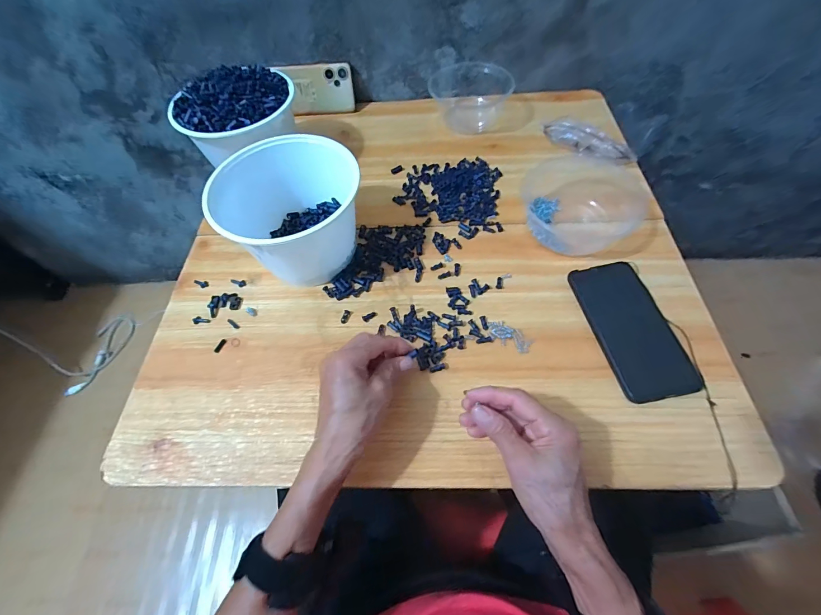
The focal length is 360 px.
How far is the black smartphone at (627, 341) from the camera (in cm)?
40.1
